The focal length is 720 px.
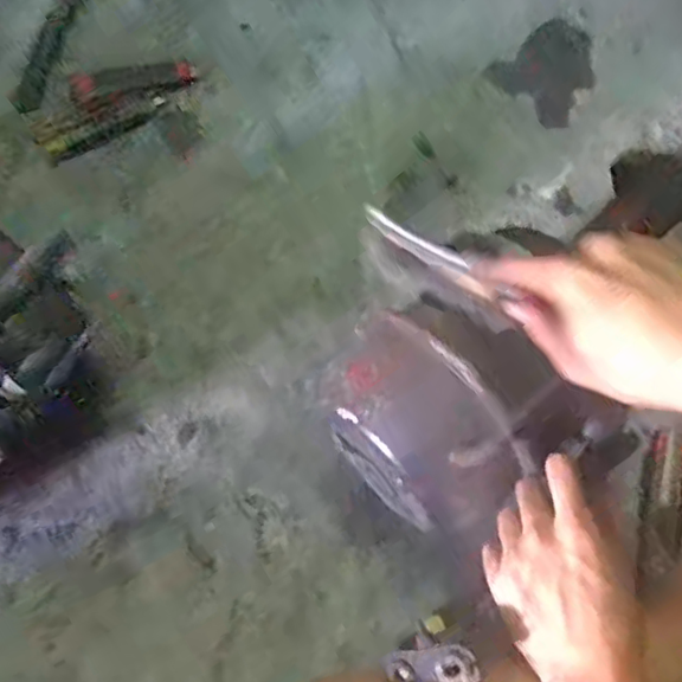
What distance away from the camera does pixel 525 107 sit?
2.663 ft

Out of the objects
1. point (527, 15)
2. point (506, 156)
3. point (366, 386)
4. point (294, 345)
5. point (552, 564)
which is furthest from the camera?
point (527, 15)

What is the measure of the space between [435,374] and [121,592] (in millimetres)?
318

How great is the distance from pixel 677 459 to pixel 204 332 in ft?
1.468

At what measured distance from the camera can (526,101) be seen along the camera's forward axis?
81.5 centimetres

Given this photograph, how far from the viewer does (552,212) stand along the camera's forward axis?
744 millimetres

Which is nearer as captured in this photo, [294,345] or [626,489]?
[626,489]

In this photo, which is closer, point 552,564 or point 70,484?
point 552,564

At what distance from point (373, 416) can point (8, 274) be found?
10.94 inches

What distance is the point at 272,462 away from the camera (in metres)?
0.638

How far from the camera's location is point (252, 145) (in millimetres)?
800

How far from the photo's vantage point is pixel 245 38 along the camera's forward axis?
2.840ft

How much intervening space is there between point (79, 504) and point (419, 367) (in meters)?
0.323

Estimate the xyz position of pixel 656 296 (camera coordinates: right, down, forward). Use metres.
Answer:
(0.161, -0.022, 0.364)

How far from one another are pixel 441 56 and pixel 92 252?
442 mm

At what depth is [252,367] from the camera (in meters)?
0.686

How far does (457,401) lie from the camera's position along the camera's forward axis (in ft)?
1.546

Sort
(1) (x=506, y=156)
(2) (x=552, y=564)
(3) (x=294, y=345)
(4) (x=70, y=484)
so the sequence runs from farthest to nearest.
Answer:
(1) (x=506, y=156) → (3) (x=294, y=345) → (4) (x=70, y=484) → (2) (x=552, y=564)

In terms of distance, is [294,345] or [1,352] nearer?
[1,352]

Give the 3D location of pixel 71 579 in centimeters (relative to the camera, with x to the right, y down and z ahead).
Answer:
(-21.8, 19.4, 57.8)

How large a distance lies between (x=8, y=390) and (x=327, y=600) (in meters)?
0.295

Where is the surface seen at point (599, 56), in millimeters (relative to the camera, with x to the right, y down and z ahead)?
(295, -322, 837)

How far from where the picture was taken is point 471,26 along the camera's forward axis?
0.862m
